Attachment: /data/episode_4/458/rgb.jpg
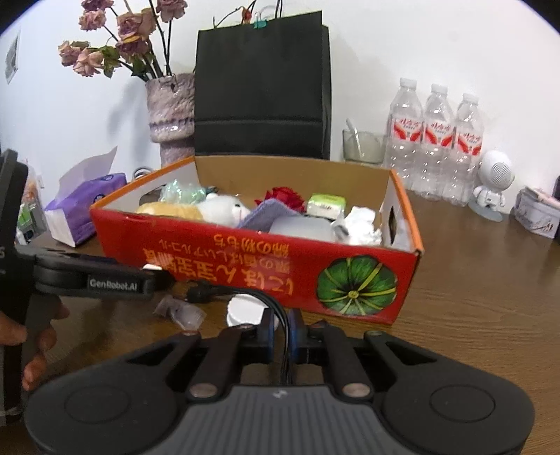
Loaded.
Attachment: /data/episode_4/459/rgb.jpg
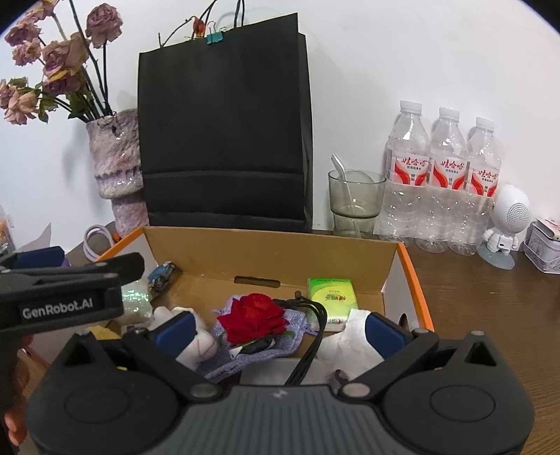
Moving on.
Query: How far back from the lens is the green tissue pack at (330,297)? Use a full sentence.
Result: The distance from the camera to the green tissue pack at (330,297) is 0.263 m.
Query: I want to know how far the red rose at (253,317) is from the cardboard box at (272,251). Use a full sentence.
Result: The distance separating the red rose at (253,317) and the cardboard box at (272,251) is roughly 0.106 m.
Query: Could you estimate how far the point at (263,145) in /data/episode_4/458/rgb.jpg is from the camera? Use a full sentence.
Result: The range from the camera to the point at (263,145) in /data/episode_4/458/rgb.jpg is 0.444 m.
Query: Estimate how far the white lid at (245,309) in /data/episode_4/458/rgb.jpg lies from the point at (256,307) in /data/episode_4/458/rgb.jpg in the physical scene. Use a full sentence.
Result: The actual distance between the point at (256,307) in /data/episode_4/458/rgb.jpg and the white lid at (245,309) in /data/episode_4/458/rgb.jpg is close to 0.009 m.
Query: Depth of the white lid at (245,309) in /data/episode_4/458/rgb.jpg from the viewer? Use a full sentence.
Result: The depth of the white lid at (245,309) in /data/episode_4/458/rgb.jpg is 0.186 m.
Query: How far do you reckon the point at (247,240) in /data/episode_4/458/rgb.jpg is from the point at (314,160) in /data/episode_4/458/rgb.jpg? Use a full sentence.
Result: The segment joining the point at (247,240) in /data/episode_4/458/rgb.jpg and the point at (314,160) in /data/episode_4/458/rgb.jpg has a length of 0.234 m.
